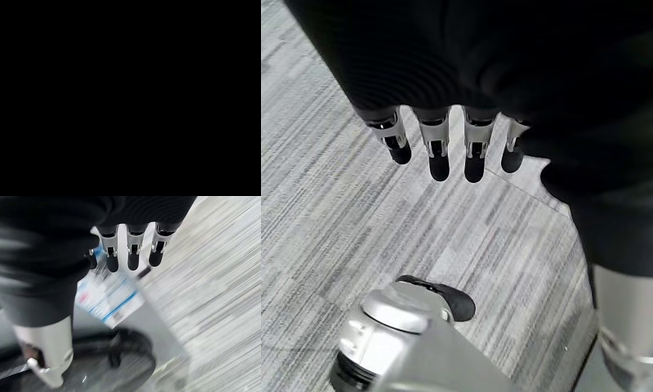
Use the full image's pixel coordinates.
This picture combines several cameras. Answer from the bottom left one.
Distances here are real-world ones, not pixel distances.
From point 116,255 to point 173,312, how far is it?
23.64 inches

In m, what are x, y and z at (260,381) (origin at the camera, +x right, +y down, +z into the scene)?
(0.403, 0.273, 0.468)

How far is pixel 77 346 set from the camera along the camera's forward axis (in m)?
0.226

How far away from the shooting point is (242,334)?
55.2 cm

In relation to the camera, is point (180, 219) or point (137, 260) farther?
point (137, 260)

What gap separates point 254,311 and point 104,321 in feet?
1.960

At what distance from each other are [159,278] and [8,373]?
0.752 m

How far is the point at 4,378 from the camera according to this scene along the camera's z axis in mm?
207

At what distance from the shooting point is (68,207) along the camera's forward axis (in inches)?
1.80

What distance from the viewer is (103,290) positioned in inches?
8.06

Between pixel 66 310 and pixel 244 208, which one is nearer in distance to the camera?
pixel 66 310

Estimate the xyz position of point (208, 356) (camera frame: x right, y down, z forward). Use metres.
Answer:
(0.288, 0.233, 0.562)

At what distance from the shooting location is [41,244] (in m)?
0.045

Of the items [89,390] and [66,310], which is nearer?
[66,310]

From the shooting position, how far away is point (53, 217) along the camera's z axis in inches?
1.73

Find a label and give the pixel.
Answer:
(111, 299)

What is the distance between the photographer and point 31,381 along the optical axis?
237 mm

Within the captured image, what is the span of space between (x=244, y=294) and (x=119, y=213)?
709 mm
